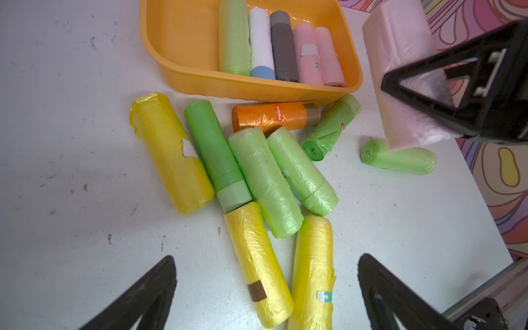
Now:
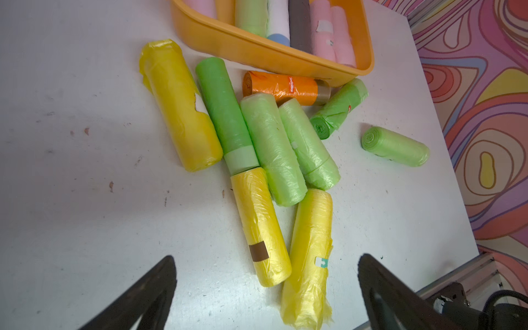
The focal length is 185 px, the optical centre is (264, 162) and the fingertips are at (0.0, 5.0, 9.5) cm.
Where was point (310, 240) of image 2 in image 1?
[311, 273]
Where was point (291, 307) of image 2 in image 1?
out of view
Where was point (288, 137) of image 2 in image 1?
[279, 166]
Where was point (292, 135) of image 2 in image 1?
[283, 164]
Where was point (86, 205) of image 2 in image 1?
[86, 261]
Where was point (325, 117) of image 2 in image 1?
[317, 140]
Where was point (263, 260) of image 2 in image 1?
[262, 301]
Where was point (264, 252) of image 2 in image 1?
[262, 292]
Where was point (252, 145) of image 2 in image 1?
[243, 179]
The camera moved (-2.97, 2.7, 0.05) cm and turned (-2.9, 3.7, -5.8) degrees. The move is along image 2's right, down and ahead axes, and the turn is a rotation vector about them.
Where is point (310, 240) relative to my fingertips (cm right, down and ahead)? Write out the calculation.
Same point in image 1: (311, 273)
Lens distortion: small
With the camera's turn undone = (311, 273) rotated by (2.9, -3.7, 5.8) degrees = (287, 263)
Disparity in x = 287 - 310 = -23 px
Pixels from centre = 287 - 264 = 23 px
Depth = (focal length * move right - pixels from centre * move ahead) / disparity = (185 * (-2.97) - 23 * 0.05) / (-23) = (-549.45 - 1.15) / (-23) = -550.6 / (-23) = 23.9 cm
Right of the camera ~ 6.0 cm
Down from the camera ~ 9.5 cm
Offset = (right, down, depth) - fingertips = (6.0, 9.5, 23.9) - (0.0, 5.0, 9.5) = (6.0, 4.5, 14.4) cm
Would closing now pinch that exact spot? no
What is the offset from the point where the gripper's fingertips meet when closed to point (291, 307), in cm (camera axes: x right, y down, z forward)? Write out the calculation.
Same point in image 1: out of view, so can't triangulate
Estimated depth ~ 22.0 cm
Right of the camera ~ 3.1 cm
Down from the camera ~ 16.2 cm
Offset = (right, down, depth) - fingertips = (3.1, 16.2, 22.0) - (0.0, 5.0, 9.5) = (3.1, 11.2, 12.5) cm
Would closing now pinch that exact spot? no
